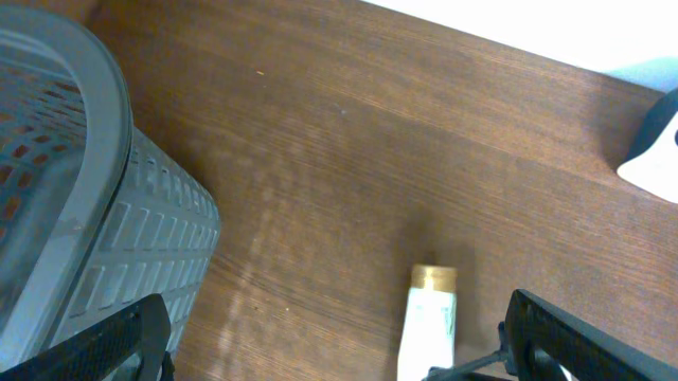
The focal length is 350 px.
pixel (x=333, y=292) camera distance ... 0.40 m
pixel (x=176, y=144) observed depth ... 0.45 m
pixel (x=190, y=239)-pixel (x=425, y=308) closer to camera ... pixel (x=190, y=239)
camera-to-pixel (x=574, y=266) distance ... 0.40 m
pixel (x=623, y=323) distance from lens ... 0.39 m
